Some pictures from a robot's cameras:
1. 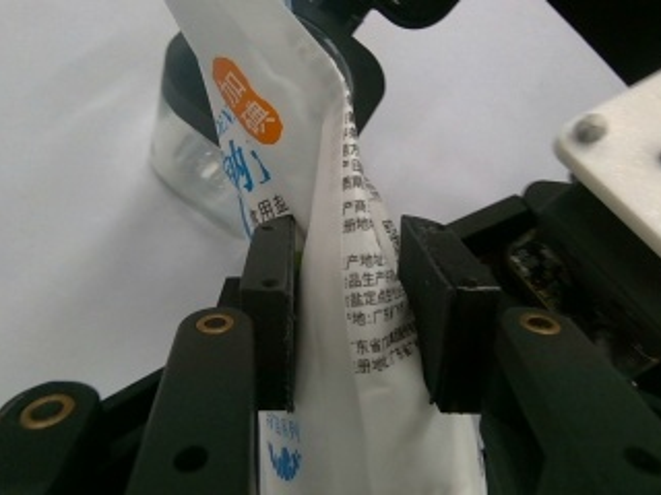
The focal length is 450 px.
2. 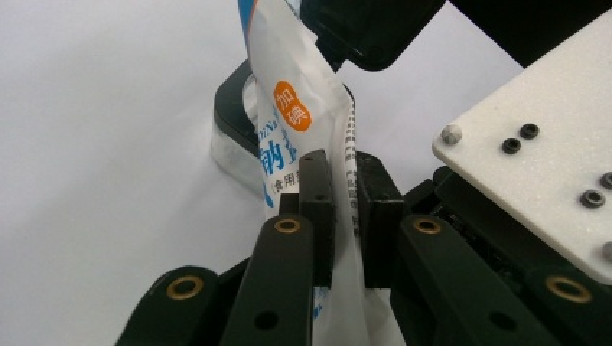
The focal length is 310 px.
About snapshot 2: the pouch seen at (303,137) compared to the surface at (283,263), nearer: surface at (283,263)
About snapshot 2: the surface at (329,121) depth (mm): 114
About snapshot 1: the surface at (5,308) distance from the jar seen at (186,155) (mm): 98
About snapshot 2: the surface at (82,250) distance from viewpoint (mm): 203
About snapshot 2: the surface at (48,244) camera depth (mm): 198
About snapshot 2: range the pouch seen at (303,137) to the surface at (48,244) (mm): 189
